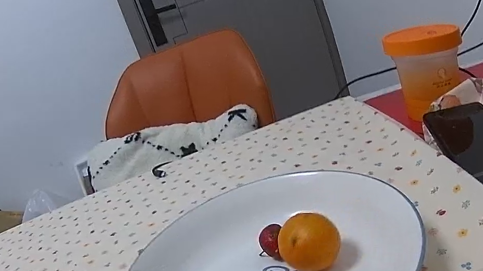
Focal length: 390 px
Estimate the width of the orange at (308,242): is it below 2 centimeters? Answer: no
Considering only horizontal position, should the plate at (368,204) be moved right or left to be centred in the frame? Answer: left
